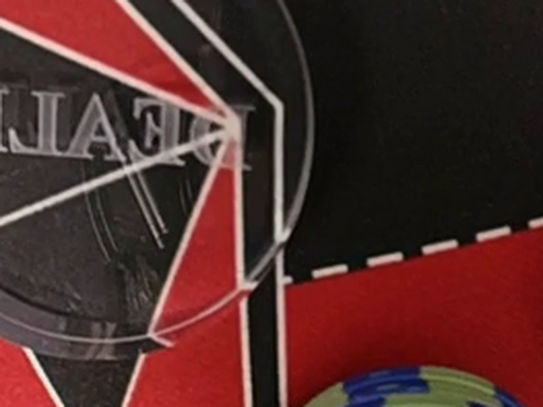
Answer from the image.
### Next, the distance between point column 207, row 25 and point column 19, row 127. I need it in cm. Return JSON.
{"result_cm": 2.8}

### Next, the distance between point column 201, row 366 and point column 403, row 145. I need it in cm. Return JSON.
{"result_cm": 4.2}

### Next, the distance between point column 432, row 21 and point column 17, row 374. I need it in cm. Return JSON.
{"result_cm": 7.9}

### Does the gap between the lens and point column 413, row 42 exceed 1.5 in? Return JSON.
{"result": true}

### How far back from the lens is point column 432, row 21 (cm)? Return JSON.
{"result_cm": 8.7}

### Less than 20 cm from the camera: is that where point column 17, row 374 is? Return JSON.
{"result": true}

